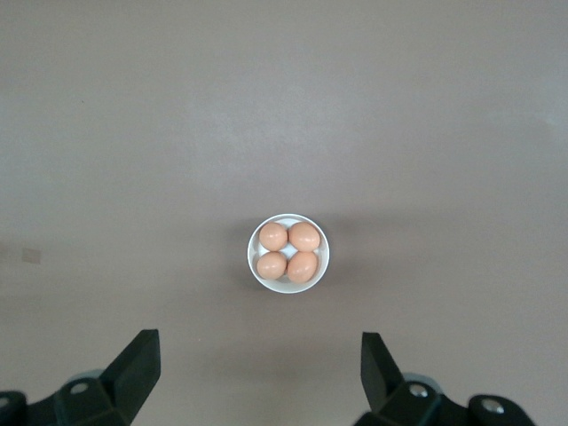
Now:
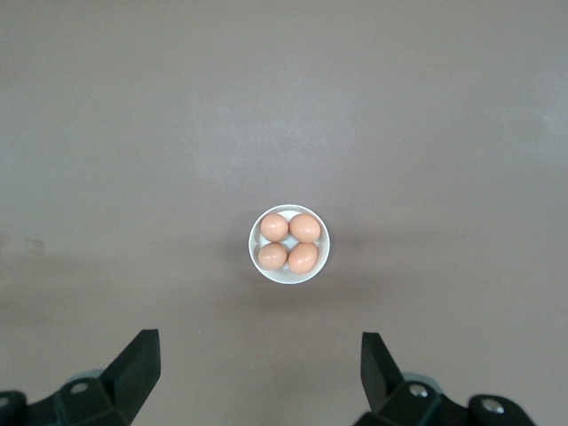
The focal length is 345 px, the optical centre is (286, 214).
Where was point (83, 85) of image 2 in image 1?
[77, 91]
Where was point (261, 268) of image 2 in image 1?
[260, 278]
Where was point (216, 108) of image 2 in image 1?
[213, 114]
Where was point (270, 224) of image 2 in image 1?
[268, 234]
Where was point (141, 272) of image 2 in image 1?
[139, 280]
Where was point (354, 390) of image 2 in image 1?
[354, 397]
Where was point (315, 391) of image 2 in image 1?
[315, 398]
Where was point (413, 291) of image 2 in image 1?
[413, 298]
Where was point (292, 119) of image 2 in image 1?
[291, 125]
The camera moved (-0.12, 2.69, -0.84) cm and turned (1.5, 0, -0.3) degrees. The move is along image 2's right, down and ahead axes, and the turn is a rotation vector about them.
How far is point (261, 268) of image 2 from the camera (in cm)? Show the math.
Match in image 1: (260, 278)
Lens distortion: small
Without the rotation = (260, 278) rotated by (-1.5, 0, 0.3) degrees = (260, 287)
Disparity in y = 287 - 268 = 19 px
Pixels from centre = 287 - 214 = 73 px
Depth = (focal length * move down - pixels from centre * move ahead) / disparity = (345 * 2.69 - 73 * (-0.84)) / 19 = (928.05 - (-61.32)) / 19 = 989.37 / 19 = 52.1 cm
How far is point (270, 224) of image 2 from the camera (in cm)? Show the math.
Match in image 1: (268, 234)
Lens distortion: small
Without the rotation = (268, 234) rotated by (-1.5, 0, 0.3) degrees = (268, 243)
Disparity in y = 243 - 224 = 19 px
Pixels from centre = 243 - 214 = 29 px
Depth = (focal length * move down - pixels from centre * move ahead) / disparity = (345 * 2.69 - 29 * (-0.84)) / 19 = (928.05 - (-24.36)) / 19 = 952.41 / 19 = 50.1 cm
